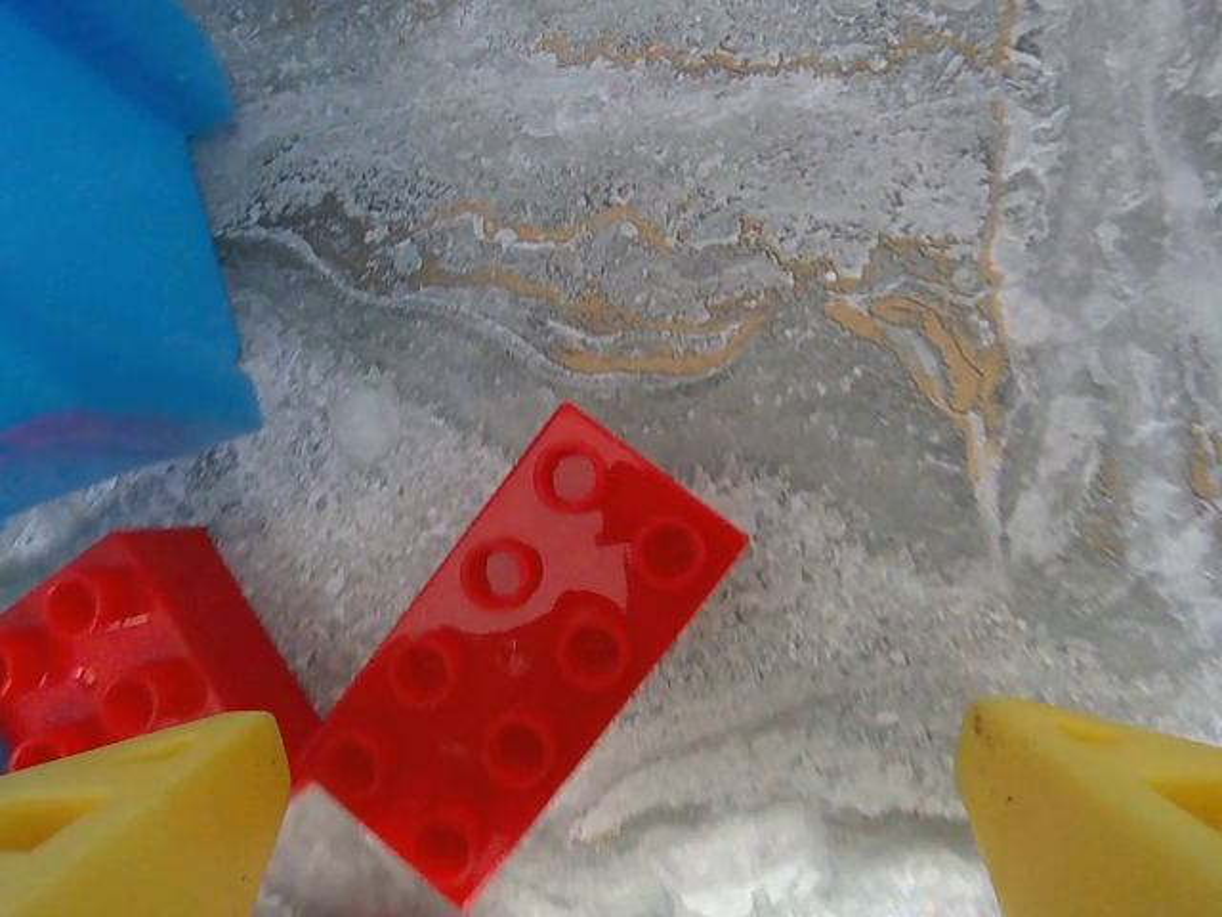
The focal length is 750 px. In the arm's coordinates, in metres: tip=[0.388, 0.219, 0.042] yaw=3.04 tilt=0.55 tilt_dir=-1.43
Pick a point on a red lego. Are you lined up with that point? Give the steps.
Red lego: pixel (579, 574)
Spot straight below the gripper: (625, 734)
Offset right in the image ≈ -0.006 m
Offset up in the image ≈ 0.020 m
Image right, in the arm's axes = (cos(yaw), sin(yaw)) = (cos(3.04), sin(3.04)) = (-0.995, 0.101)
Image up, in the arm's axes = (-sin(yaw), cos(yaw)) = (-0.101, -0.995)
Move = offset right * image right + offset up * image up = -0.006 * (-0.995, 0.101) + 0.020 * (-0.101, -0.995) = (0.004, -0.021) m
New position = tip + move = (0.388, 0.219) + (0.004, -0.021) = (0.392, 0.198) m
Length of the move = sqrt(0.004^2 + (-0.021)^2) = 0.021 m
Lined up (within 0.02 m)? 0.021 >= 0.02, so no
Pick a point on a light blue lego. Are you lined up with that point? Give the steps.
Light blue lego: pixel (121, 377)
Spot straight below the gripper: (625, 734)
Offset right in the image ≈ -0.049 m
Offset up in the image ≈ 0.042 m
Image right, in the arm's axes = (cos(yaw), sin(yaw)) = (cos(3.04), sin(3.04)) = (-0.995, 0.101)
Image up, in the arm's axes = (-sin(yaw), cos(yaw)) = (-0.101, -0.995)
Move = offset right * image right + offset up * image up = -0.049 * (-0.995, 0.101) + 0.042 * (-0.101, -0.995) = (0.045, -0.047) m
New position = tip + move = (0.388, 0.219) + (0.045, -0.047) = (0.433, 0.172) m
Length of the move = sqrt(0.045^2 + (-0.047)^2) = 0.065 m
Lined up (within 0.02 m)? 0.065 >= 0.02, so no
